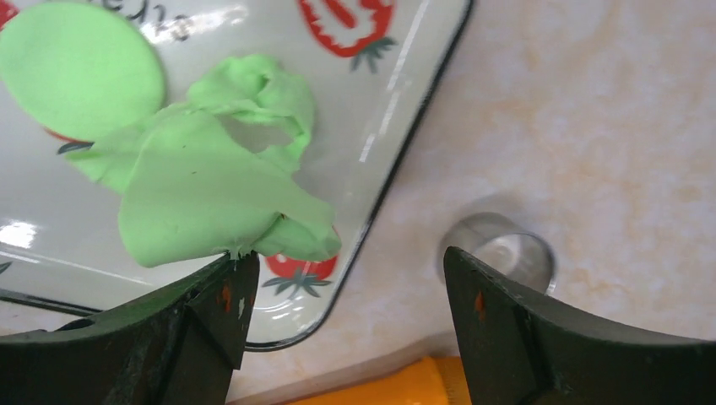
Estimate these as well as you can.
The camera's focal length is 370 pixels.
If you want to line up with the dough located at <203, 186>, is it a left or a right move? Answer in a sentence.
From the hand's current position, the dough located at <203, 186> is to the left.

